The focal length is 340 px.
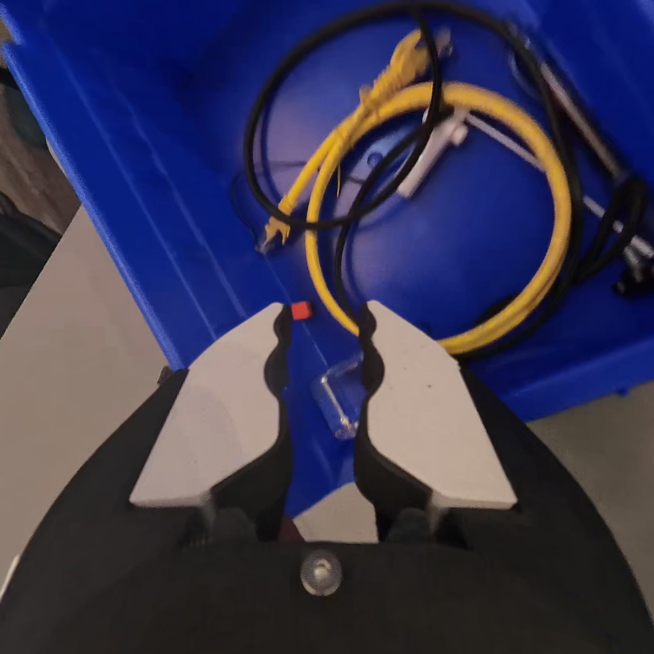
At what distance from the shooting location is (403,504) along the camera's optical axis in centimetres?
6.7

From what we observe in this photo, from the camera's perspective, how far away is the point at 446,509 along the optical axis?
0.061 meters

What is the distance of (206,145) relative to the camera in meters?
0.235

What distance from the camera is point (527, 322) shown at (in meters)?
0.180

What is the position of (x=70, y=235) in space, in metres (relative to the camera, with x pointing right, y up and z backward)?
(-0.282, 0.099, -0.375)

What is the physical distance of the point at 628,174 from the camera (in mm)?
148

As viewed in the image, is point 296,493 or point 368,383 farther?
point 296,493

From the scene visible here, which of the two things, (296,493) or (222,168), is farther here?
(222,168)

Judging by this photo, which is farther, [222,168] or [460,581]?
[222,168]

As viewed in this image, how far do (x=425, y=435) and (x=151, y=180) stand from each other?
18.6 cm

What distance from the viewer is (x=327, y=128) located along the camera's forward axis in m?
0.205

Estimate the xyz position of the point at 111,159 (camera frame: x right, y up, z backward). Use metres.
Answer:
(-0.105, 0.081, -0.167)

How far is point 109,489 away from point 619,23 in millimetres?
208

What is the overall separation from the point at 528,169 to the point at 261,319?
0.506 feet

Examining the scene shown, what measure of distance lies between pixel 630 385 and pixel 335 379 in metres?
0.133

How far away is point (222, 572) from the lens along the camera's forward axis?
1.88 inches

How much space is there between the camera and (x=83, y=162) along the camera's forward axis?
153 mm
